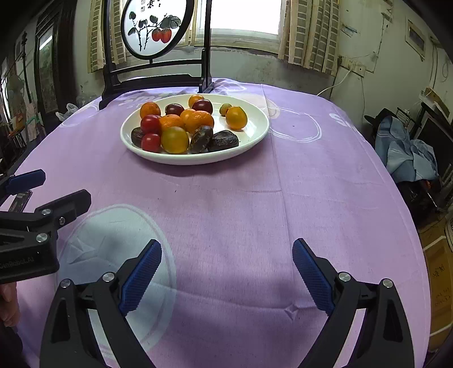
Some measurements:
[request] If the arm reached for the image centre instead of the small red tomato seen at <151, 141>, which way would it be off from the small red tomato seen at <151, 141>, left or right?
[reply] Right.
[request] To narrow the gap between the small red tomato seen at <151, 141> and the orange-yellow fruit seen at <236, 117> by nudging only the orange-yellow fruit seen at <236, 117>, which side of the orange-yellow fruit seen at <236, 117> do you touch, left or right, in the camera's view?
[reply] Right.
